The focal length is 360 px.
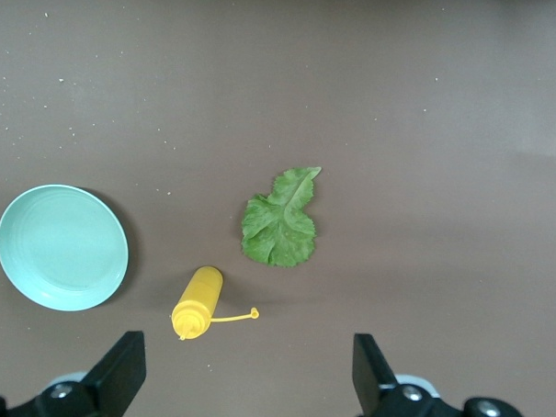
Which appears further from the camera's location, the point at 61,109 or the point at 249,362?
the point at 249,362

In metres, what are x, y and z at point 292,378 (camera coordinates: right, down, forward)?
(0.025, 0.289, 0.596)

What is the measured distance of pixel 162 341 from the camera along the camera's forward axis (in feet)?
1.92

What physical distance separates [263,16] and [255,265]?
0.37 metres

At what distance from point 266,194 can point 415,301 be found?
29.7 centimetres

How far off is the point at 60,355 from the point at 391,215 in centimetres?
59.3

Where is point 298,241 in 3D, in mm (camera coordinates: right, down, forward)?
(31, 50, 547)

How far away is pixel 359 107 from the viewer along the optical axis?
0.52 m

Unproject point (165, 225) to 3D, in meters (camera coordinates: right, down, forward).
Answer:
(-0.174, 0.027, 0.551)

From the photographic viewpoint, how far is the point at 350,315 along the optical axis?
1.891ft

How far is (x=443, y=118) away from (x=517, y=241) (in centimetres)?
22.9

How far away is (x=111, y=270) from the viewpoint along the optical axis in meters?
0.55

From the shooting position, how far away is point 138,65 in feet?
1.68

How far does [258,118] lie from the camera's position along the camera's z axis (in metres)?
0.52

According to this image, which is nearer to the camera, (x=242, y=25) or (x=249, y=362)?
(x=242, y=25)

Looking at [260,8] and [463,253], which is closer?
[260,8]

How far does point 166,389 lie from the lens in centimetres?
60.0

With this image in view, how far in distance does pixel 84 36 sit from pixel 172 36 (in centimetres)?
12.6

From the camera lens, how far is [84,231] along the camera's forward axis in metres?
0.55

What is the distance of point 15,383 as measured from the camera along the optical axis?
1.961 ft

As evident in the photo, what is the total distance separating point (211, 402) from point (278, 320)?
192mm
